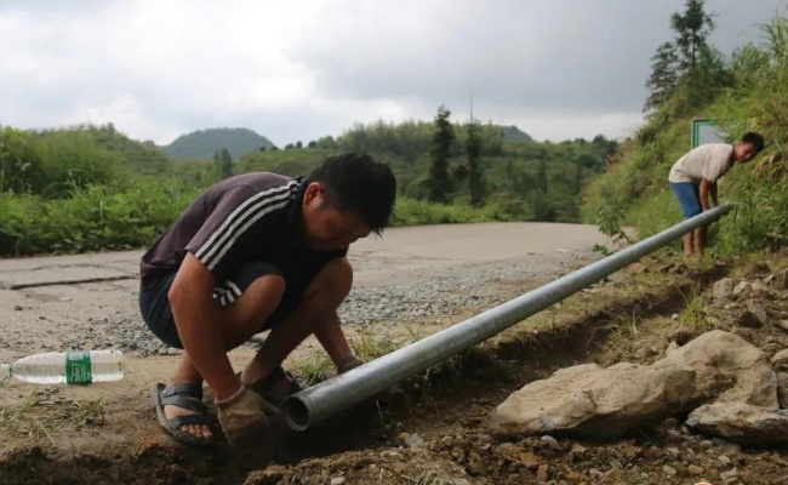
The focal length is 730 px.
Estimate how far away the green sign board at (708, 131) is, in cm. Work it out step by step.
Edges: (691, 133), (726, 133)
Physical size ≈ 34.8 cm
Apparent size = 726 - 691 = 35 px
Depth = focal length × physical size / apparent size = 730 × 34.8 / 35 = 725.8 cm
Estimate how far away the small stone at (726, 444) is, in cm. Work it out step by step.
Edges: (712, 440), (740, 450)
Physical size ≈ 8.7 cm
Apparent size = √((740 - 712)² + (450 - 440)²) = 30 px
Depth = focal length × physical size / apparent size = 730 × 8.7 / 30 = 211.7 cm
